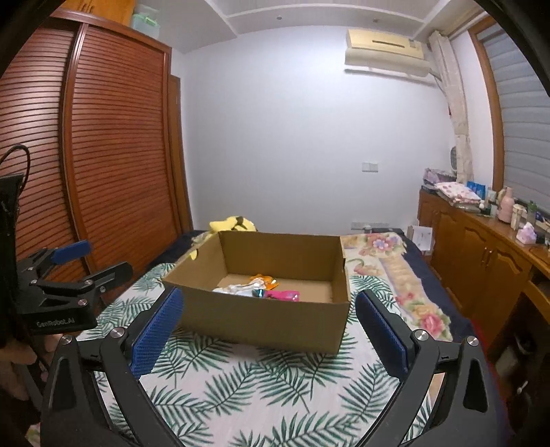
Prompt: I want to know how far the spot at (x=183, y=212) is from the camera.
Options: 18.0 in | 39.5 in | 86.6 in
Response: 86.6 in

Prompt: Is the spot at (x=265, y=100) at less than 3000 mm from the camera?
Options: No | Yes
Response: Yes

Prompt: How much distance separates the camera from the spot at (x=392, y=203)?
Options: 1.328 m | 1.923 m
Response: 1.923 m

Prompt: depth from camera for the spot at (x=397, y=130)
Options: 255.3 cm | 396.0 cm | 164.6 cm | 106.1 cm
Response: 164.6 cm

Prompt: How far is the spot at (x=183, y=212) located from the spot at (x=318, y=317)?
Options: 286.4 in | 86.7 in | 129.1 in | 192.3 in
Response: 86.7 in

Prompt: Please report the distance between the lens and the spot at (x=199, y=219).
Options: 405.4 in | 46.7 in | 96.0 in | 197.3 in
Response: 96.0 in

